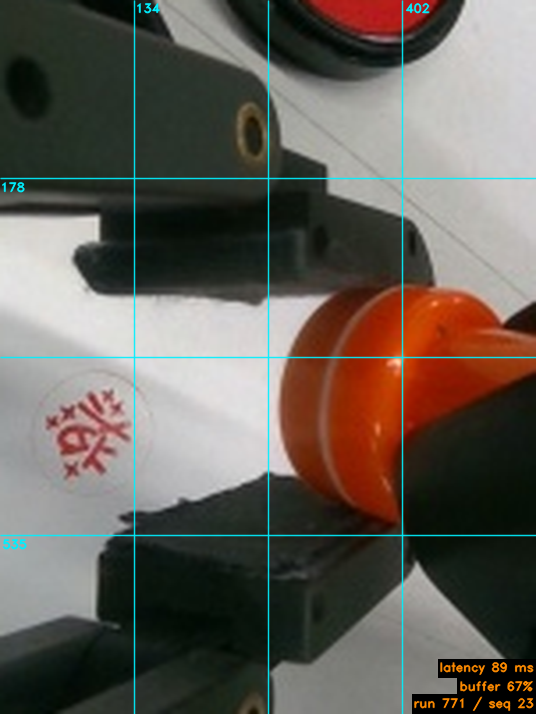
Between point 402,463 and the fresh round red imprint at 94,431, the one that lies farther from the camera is the fresh round red imprint at 94,431.
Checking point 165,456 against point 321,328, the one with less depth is point 321,328.
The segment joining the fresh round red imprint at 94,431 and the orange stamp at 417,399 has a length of 87 mm.
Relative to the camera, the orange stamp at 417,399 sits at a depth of 79 mm.
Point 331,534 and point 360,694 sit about 111 mm from each other.
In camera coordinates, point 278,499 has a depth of 101 mm.
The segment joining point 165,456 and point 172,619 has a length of 72 mm.
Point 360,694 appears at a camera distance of 183 mm.
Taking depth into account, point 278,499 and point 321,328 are 28 mm apart.
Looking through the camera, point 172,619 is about 87 mm away.
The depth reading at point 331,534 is 90 mm.
